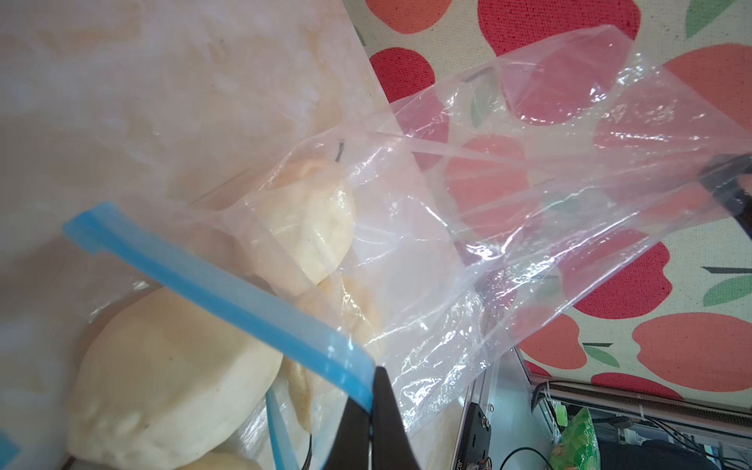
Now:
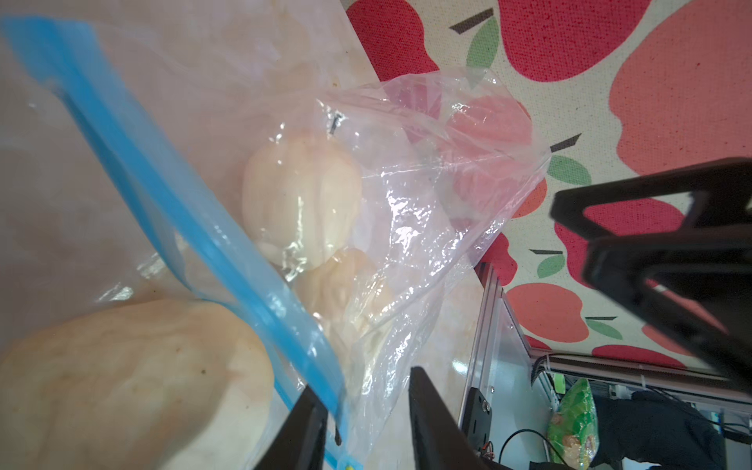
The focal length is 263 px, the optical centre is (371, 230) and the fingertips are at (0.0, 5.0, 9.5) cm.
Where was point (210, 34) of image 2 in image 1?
[271, 82]
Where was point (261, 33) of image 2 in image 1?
[306, 80]
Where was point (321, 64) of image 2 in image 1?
[350, 104]
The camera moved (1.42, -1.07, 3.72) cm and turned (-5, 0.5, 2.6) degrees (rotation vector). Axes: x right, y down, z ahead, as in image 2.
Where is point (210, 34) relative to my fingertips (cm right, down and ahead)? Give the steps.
Same point in image 1: (271, 82)
Lens distortion: small
Corrected for the turn = (271, 82) rotated by (5, -0.5, -2.6) degrees = (255, 55)
Disparity in x = 255 - 210 = 45 px
Pixels from centre = 255 - 371 = -116 px
Depth = (focal length × move right - pixels from centre × move ahead) / disparity = (263 × 1.42 - (-116) × 3.72) / 45 = (373.46 - (-431.52)) / 45 = 804.98 / 45 = 17.9 cm
Right of the camera ≈ -10.9 cm
Down from the camera ≈ -12.5 cm
From the fingertips = (right, down, depth) - fingertips = (-10.9, -12.5, 17.9) - (0.0, 5.0, 9.5) = (-10.9, -17.5, 8.4) cm
Between the fingers? no
